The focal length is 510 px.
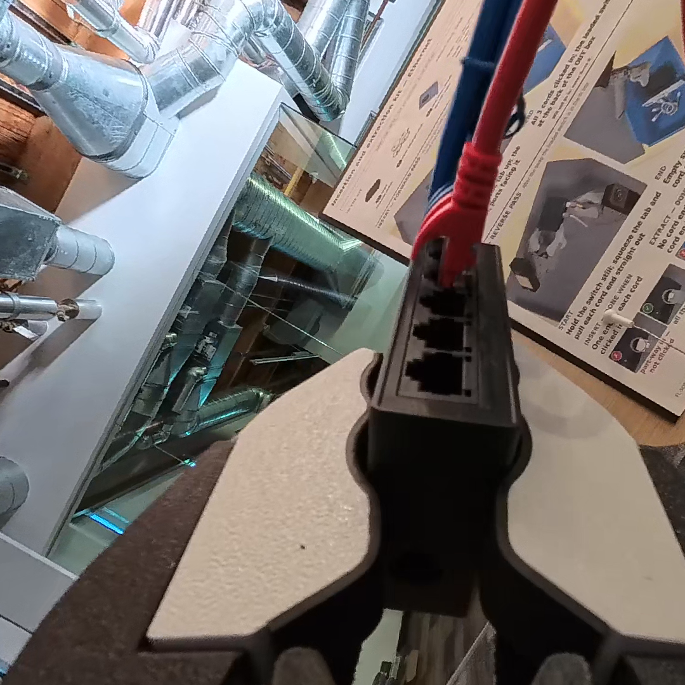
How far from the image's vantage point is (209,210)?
2.937m

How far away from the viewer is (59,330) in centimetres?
313.7

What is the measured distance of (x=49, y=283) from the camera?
3148 millimetres

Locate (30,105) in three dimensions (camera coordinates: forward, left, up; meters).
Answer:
(3.037, 1.476, 1.139)

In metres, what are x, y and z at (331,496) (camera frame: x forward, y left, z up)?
(0.082, 0.001, -0.025)

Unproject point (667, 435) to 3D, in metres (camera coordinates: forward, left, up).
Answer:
(0.325, -0.236, -0.069)

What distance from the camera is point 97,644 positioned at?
6.5 cm

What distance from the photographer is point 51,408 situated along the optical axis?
316.4 cm

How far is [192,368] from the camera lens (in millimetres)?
4482

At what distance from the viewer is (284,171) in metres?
4.328

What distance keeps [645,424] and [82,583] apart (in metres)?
0.367

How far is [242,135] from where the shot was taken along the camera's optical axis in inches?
113.61

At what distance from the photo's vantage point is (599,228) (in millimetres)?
373
